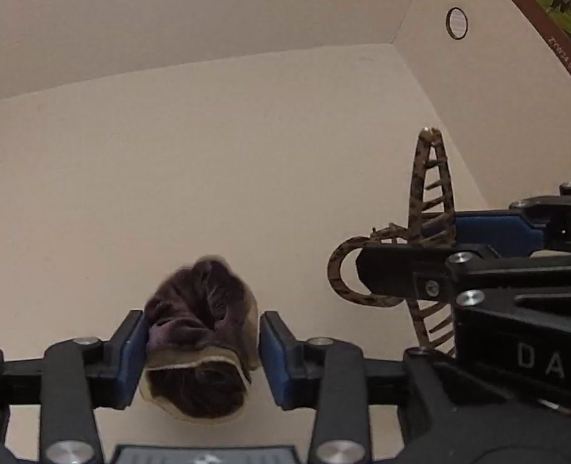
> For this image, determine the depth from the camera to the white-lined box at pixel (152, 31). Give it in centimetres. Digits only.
23.7
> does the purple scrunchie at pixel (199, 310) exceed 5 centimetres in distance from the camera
Yes
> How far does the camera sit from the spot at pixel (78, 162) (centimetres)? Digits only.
22.8
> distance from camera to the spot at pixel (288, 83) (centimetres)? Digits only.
28.1
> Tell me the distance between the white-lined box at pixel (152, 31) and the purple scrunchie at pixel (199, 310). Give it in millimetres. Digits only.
178
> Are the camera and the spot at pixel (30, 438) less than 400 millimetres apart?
Yes
